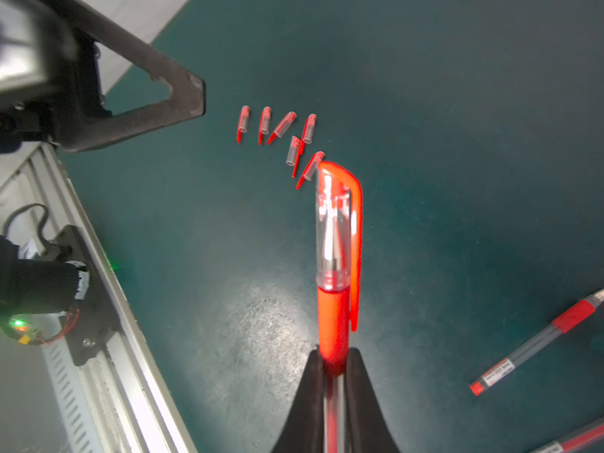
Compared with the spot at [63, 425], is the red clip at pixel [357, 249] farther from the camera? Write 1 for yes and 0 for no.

0

